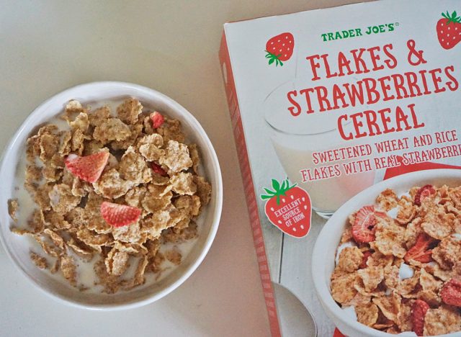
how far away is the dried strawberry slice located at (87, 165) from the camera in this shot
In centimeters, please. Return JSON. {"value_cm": 45}
